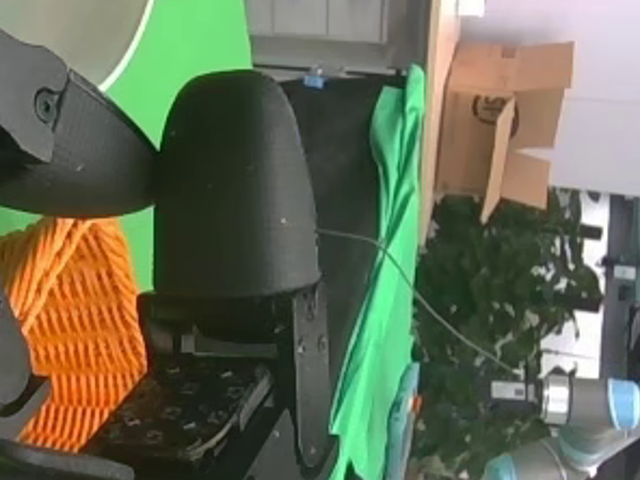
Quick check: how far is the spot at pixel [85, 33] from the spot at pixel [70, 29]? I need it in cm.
0.8 centimetres
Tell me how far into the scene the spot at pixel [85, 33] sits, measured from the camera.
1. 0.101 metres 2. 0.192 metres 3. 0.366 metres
3. 0.366 metres
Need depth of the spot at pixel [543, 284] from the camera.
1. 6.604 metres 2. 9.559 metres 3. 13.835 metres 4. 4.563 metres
4. 4.563 metres
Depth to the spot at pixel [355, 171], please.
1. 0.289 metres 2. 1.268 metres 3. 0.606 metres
2. 1.268 metres
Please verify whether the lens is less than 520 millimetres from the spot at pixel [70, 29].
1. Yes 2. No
1. Yes
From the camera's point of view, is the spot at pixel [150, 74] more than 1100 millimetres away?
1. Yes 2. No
2. No
